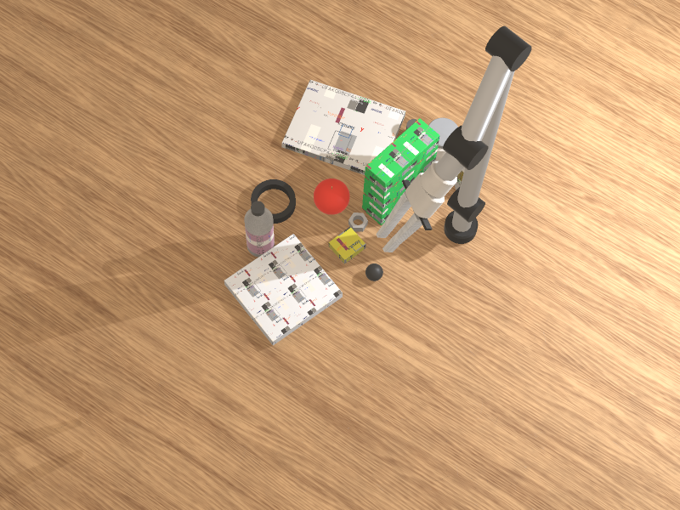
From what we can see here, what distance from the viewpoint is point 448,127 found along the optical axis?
311.6cm

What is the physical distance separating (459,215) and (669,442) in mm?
665

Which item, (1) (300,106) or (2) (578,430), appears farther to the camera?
(1) (300,106)

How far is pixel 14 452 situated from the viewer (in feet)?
9.447

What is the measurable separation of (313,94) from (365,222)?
35.6 centimetres

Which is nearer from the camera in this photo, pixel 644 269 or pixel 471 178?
pixel 471 178

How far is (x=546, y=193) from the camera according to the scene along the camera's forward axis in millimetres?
3162

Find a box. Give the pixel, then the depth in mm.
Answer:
[347, 245], 3071 mm

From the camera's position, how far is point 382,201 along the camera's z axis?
301.1 cm

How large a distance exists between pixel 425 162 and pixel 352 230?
22.6 centimetres

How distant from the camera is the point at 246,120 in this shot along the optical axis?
3.227 meters

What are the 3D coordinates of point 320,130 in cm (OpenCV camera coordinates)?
(-4.7, -29.2, 319.3)

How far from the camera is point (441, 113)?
324.6 centimetres

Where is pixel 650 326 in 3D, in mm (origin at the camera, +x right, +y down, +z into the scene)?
(690, 160, 3028)

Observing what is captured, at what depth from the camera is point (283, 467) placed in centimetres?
287.7

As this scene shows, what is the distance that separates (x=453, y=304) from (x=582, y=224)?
0.365 metres

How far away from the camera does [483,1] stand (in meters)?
3.382
